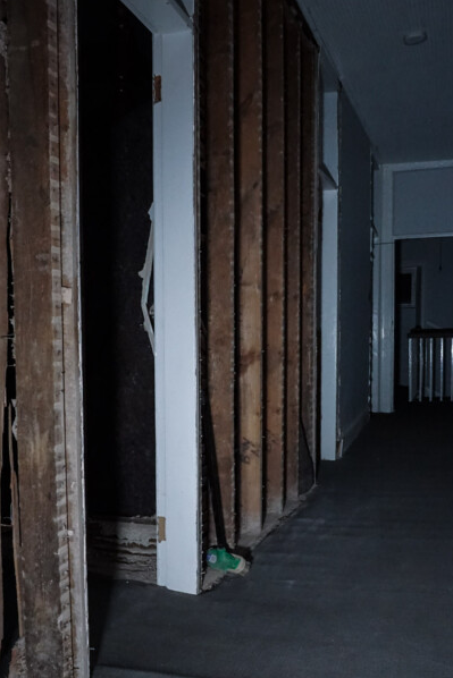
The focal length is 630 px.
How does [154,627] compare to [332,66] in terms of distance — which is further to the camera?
[332,66]

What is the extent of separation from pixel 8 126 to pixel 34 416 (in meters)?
0.65

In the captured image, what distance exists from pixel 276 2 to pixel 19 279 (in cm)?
238

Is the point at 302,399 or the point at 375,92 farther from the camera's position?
the point at 375,92

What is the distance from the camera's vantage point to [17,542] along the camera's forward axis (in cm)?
146

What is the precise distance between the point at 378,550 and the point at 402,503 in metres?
0.75

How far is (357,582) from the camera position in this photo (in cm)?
220

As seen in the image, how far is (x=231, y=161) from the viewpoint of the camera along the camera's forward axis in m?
2.51

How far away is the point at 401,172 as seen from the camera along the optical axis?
698 centimetres

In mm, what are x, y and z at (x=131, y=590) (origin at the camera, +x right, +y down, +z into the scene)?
(-331, 876, 2175)

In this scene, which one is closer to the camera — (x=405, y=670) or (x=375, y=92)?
(x=405, y=670)

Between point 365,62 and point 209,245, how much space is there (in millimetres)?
2654

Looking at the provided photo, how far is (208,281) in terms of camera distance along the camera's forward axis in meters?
2.51

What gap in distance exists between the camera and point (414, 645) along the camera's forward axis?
1724 mm

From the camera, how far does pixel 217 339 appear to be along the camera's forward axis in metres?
2.50

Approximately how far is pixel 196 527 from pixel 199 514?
0.05m

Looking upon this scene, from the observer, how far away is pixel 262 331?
9.33 feet

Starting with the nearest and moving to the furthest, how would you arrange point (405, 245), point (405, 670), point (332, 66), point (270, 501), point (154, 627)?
point (405, 670) → point (154, 627) → point (270, 501) → point (332, 66) → point (405, 245)

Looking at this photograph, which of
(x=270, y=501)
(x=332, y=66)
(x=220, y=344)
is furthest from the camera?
(x=332, y=66)

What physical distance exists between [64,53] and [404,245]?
409 inches

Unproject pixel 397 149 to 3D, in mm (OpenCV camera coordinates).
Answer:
(1741, -1921, 6440)

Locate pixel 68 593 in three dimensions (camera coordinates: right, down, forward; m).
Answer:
(-0.36, 0.59, 1.44)

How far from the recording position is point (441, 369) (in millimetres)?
8484
